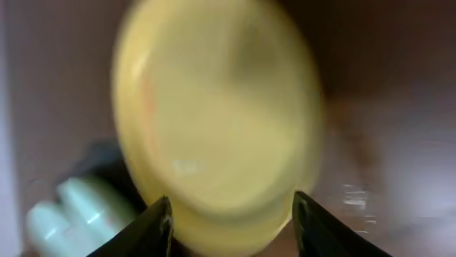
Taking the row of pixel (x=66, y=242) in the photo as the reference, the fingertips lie above it.
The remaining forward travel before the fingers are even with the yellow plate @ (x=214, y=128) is 10cm.
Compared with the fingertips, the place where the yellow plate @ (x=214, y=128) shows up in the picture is higher.
